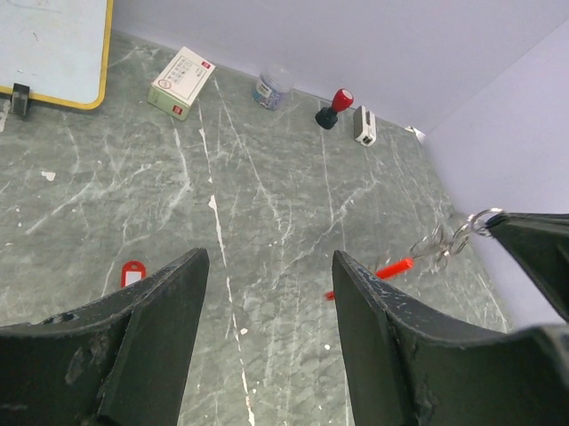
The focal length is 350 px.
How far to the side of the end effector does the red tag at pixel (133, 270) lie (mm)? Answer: 152 millimetres to the left
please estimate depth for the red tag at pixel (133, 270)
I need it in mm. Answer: 347 millimetres
